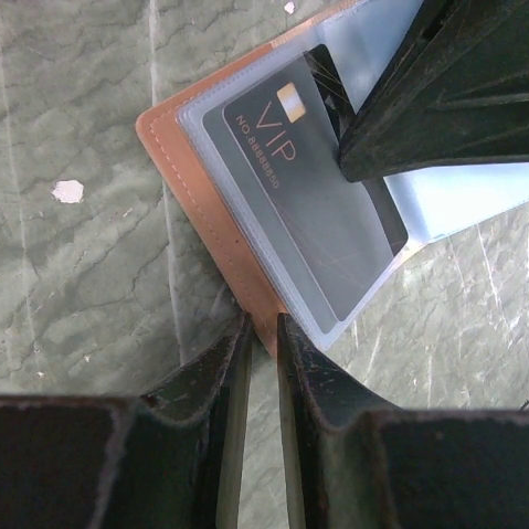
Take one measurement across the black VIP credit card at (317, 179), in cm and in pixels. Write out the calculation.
Physical size: about 8.4 cm
Edges: (262, 82), (375, 281)
Size in the image = sqrt((375 - 262)^2 + (281 - 82)^2) = 229 px
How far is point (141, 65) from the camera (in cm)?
12.5
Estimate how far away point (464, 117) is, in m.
0.13
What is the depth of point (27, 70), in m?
0.11
